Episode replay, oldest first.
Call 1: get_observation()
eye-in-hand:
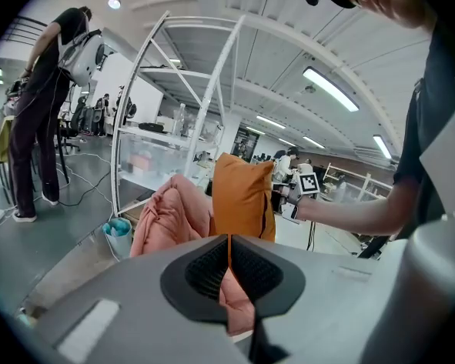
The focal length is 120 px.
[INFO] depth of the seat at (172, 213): 0.4 m.
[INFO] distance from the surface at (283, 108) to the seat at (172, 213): 4.2 m.
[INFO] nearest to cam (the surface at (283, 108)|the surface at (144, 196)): The surface at (144, 196).
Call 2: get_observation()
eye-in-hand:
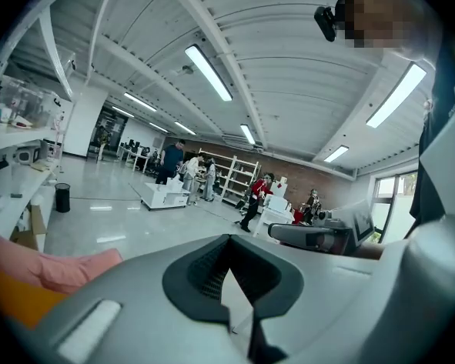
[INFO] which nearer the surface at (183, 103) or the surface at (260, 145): The surface at (183, 103).
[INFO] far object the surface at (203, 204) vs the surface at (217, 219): The surface at (203, 204).
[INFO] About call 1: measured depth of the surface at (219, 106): 1.0 m.
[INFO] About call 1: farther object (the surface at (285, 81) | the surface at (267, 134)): The surface at (267, 134).
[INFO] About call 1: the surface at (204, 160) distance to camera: 2.3 m.
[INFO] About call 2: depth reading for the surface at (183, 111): 3.6 m.
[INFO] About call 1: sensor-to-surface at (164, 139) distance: 0.6 m.
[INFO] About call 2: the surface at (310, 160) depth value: 3.9 m.
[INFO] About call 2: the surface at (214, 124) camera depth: 4.2 m.
